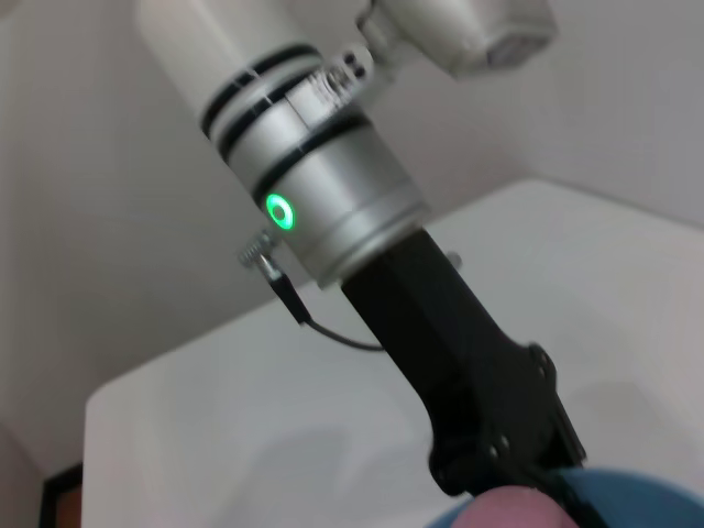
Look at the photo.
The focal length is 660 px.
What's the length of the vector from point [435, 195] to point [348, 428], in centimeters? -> 51.1
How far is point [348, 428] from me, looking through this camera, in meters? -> 0.509
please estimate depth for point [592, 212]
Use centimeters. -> 69.1
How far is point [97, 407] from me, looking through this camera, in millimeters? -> 678
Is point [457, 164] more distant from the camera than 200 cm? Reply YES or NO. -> NO
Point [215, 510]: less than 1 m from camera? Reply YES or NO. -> YES
